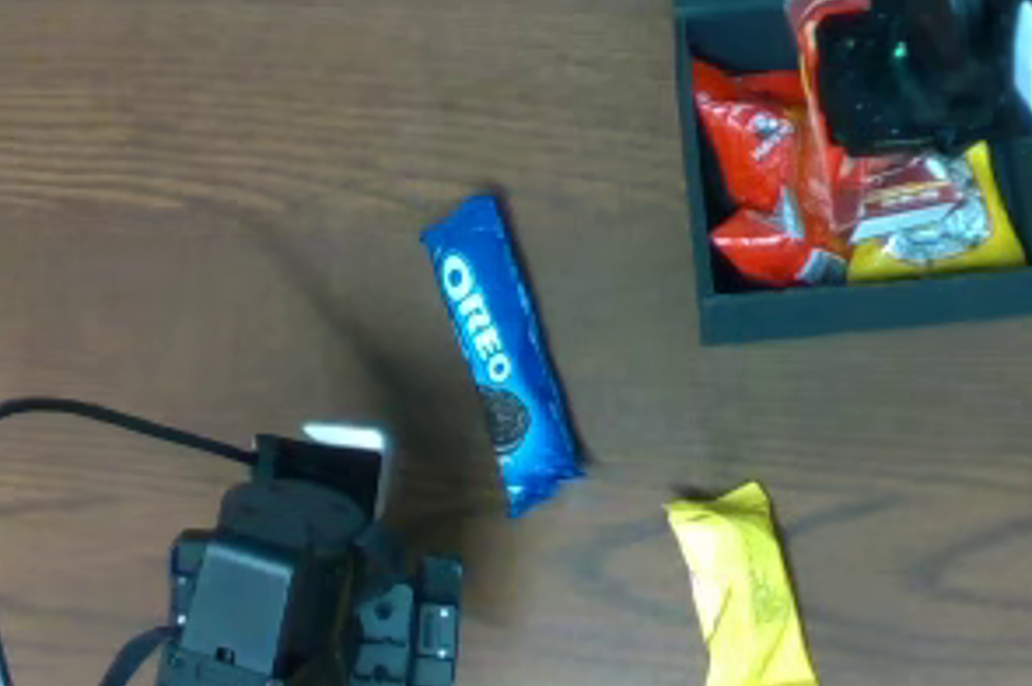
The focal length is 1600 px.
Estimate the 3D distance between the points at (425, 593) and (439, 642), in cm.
2.4
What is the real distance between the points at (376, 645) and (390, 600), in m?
0.02
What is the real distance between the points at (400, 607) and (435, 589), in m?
0.03
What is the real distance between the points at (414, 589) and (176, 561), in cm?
11.9
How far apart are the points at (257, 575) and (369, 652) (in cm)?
15.6
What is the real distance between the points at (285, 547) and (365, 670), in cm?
16.0
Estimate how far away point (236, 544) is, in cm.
59.7
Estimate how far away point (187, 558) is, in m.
0.75
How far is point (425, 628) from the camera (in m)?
0.76
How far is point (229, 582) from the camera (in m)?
0.60
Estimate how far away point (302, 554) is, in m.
0.60
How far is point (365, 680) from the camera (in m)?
0.74
